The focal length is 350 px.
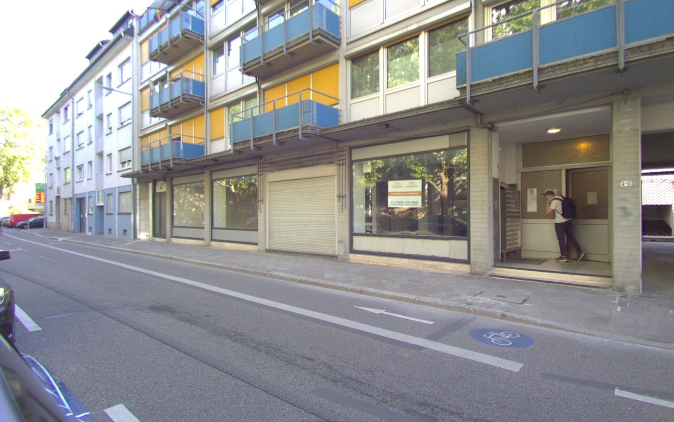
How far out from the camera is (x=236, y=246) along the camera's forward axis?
14.4 meters

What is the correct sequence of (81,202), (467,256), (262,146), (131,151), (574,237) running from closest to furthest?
(467,256) → (574,237) → (262,146) → (131,151) → (81,202)

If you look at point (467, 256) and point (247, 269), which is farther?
point (247, 269)

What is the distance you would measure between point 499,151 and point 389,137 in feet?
8.94

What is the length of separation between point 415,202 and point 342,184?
2.37 meters

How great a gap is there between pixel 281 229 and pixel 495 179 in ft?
23.9

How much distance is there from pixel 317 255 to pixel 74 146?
3115cm

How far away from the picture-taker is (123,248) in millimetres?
17154

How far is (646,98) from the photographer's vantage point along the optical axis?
20.7ft

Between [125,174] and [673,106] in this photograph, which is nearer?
[673,106]

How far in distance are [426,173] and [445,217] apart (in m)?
3.03

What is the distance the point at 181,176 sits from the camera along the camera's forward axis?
17.7 meters

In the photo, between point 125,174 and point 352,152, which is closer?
point 352,152

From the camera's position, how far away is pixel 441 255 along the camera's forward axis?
8547 millimetres

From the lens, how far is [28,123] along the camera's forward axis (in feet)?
259

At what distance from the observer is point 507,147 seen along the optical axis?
960 centimetres

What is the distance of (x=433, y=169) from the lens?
47.4 ft

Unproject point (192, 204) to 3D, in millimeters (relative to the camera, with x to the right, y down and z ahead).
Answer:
(-7695, -281, 19299)

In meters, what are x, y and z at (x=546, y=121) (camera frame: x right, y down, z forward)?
(4.64, -1.86, 7.58)

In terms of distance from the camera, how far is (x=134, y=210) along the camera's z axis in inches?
848

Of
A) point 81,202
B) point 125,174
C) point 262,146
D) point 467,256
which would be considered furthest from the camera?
point 81,202

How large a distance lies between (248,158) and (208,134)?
3.53 m

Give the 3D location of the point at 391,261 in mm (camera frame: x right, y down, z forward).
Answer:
(1619, 1362, 9445)
